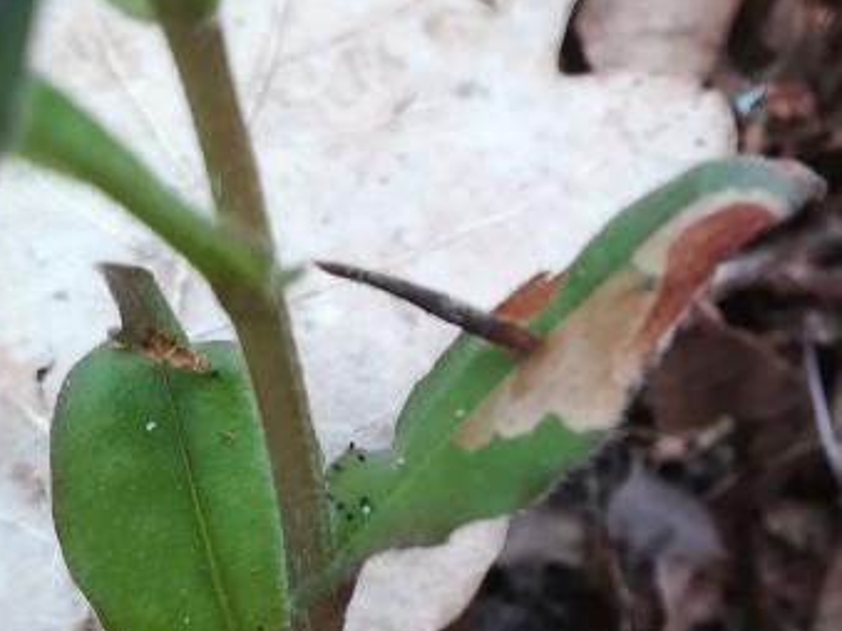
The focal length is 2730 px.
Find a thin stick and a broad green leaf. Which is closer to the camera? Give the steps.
Thin stick: pixel (443, 306), depth: about 22.9 cm
Broad green leaf: pixel (187, 552), depth: about 25.5 cm
Depths: 22.9 < 25.5
Closer: thin stick
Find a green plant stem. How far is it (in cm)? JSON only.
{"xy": [262, 358], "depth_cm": 22.4}
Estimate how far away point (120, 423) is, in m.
0.250
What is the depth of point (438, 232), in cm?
32.4
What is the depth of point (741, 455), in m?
0.358
